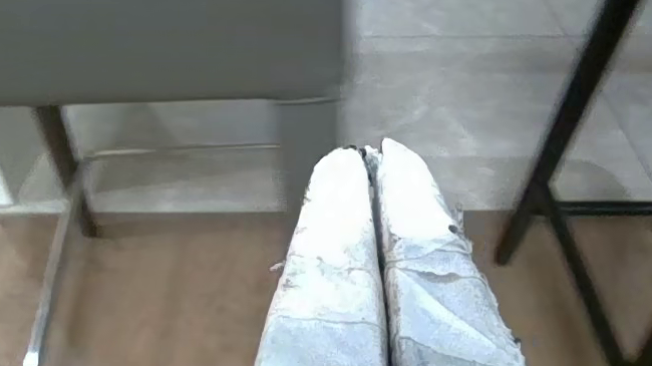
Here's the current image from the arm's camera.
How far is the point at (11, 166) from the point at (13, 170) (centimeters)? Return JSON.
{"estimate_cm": 1.1}
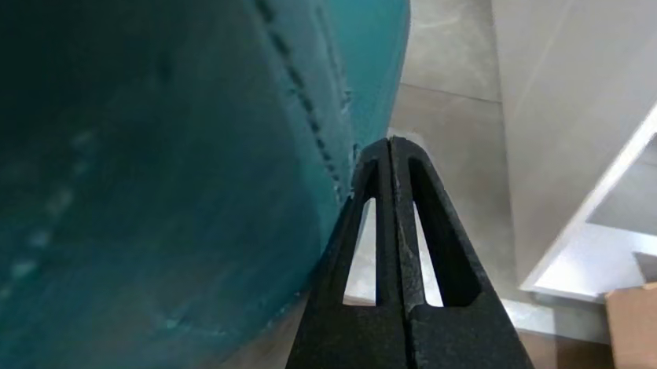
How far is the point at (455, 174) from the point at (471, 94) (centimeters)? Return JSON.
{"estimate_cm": 29.6}
